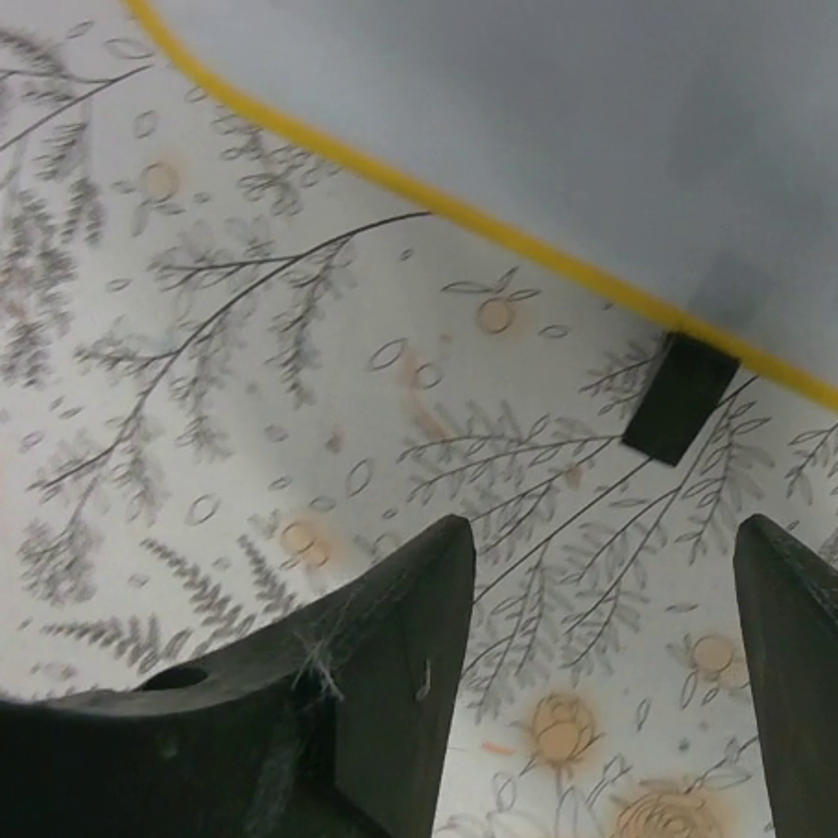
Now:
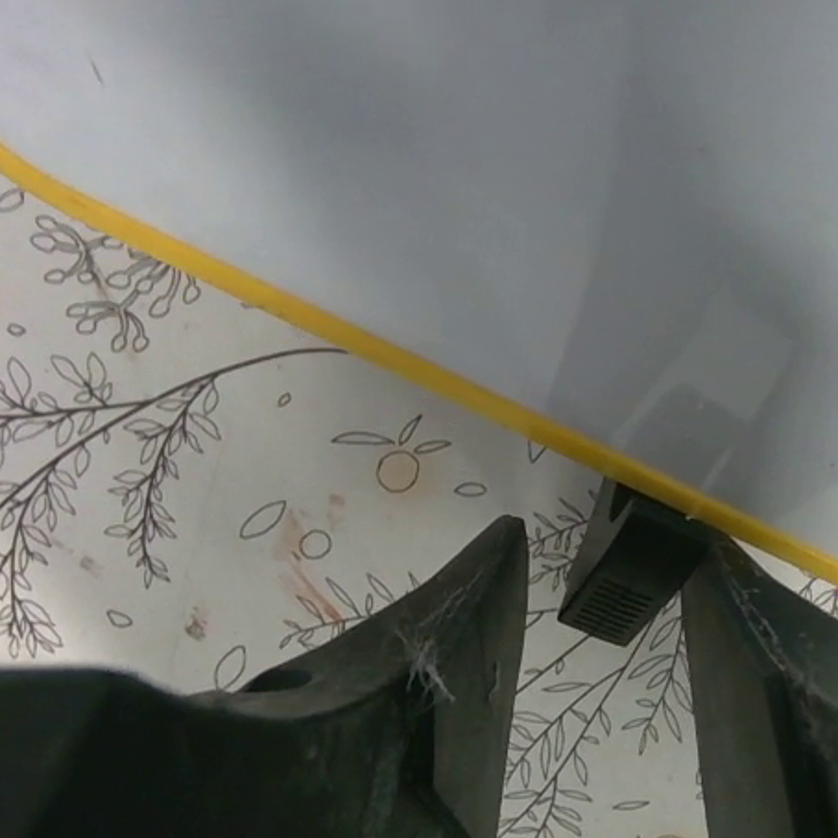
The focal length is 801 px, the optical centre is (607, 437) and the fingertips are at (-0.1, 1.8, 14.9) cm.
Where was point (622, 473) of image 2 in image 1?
[680, 323]
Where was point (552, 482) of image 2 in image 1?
[622, 328]
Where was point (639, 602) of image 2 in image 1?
[688, 439]
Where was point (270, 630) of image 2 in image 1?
[391, 446]
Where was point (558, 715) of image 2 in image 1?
[622, 527]
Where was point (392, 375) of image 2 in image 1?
[491, 235]
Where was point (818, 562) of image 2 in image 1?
out of view
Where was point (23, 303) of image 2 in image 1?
[207, 176]
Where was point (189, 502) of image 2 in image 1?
[330, 339]
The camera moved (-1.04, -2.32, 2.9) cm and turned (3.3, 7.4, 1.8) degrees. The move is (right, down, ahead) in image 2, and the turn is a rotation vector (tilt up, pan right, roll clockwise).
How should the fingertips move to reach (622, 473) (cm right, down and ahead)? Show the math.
Match in image 1: (680, 323)
Lens distortion: small
Without the rotation = (680, 323) rotated by (-3.3, -7.4, -1.8) degrees = (573, 369)
Shift in y = 369 - 473 = -104 px
Pixels from centre = 369 - 437 = -68 px
Depth = (focal length * move down - pixels from centre * move ahead) / shift = (801 * (-2.32) - (-68) * 2.9) / (-104) = (-1858.32 - (-197.2)) / (-104) = -1661.12 / (-104) = 16.0 cm
Right of the camera = (x - centre x) * depth / focal length = (622 - 607) * 16.0 / 801 = 0.3 cm
Down from the camera = (y - centre y) * depth / focal length = (473 - 437) * 16.0 / 801 = 0.7 cm
Offset = (right, down, depth) - fingertips = (0.3, 0.7, 16.0) - (-0.1, 1.8, 14.9) = (0.4, -1.1, 1.1) cm
If I closed now, would that point be between the fingertips? no
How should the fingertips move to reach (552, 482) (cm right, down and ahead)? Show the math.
Match in image 1: (622, 328)
Lens distortion: small
Without the rotation = (622, 328) rotated by (-3.3, -7.4, -1.8) degrees = (516, 375)
Shift in y = 375 - 482 = -107 px
Pixels from centre = 375 - 437 = -62 px
Depth = (focal length * move down - pixels from centre * move ahead) / shift = (801 * (-2.32) - (-62) * 2.9) / (-107) = (-1858.32 - (-179.8)) / (-107) = -1678.52 / (-107) = 15.7 cm
Right of the camera = (x - centre x) * depth / focal length = (552 - 607) * 15.7 / 801 = -1.1 cm
Down from the camera = (y - centre y) * depth / focal length = (482 - 437) * 15.7 / 801 = 0.9 cm
Offset = (right, down, depth) - fingertips = (-1.1, 0.9, 15.7) - (-0.1, 1.8, 14.9) = (-1.0, -0.9, 0.8) cm
If I closed now, would that point be between the fingertips? maybe
